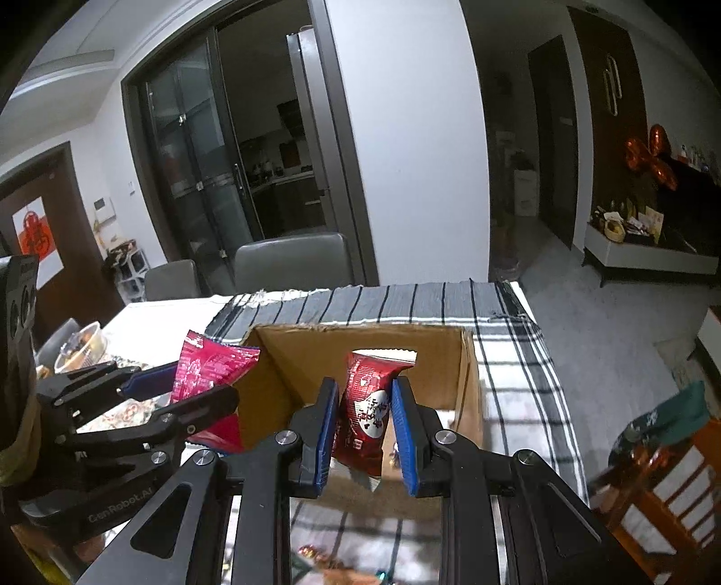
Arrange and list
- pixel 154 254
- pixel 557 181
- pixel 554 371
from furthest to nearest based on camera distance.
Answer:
pixel 557 181
pixel 154 254
pixel 554 371

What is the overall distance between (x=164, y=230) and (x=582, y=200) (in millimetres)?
3367

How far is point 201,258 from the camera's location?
1.782 m

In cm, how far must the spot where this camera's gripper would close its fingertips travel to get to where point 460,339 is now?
14.8

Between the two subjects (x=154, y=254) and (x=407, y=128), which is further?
(x=154, y=254)

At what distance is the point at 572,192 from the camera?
6.041 feet

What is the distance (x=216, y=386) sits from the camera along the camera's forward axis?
0.448ft

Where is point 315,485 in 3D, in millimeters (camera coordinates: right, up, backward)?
(-13, -48, -64)

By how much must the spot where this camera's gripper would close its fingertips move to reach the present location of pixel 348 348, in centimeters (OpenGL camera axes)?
(-1.8, -0.2, -15.5)

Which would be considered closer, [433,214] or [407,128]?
[407,128]

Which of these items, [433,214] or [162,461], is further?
[433,214]

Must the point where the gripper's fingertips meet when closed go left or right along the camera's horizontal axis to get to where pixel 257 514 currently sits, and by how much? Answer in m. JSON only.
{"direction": "left", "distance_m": 0.026}

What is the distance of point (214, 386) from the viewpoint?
0.430 feet

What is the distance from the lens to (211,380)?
138 mm

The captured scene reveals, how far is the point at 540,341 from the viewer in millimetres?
389

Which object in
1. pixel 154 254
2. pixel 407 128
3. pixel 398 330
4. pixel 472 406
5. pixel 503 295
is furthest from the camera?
pixel 154 254

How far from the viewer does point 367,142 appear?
108.4 cm

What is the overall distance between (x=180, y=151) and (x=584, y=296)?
292.5cm

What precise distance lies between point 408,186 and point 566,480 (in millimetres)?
1231

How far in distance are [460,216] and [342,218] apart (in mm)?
640

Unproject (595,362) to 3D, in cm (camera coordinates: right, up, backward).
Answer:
(123.6, -28.1, -109.5)

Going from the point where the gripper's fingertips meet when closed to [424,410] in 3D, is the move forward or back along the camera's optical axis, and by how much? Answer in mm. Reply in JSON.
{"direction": "back", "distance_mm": 32}

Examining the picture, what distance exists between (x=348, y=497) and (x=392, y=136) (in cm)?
126.0

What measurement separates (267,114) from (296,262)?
3.324 m

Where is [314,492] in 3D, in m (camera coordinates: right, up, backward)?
(-0.014, -0.051, -0.064)

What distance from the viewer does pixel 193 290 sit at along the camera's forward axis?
789 millimetres

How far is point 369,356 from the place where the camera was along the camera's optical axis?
0.432 ft
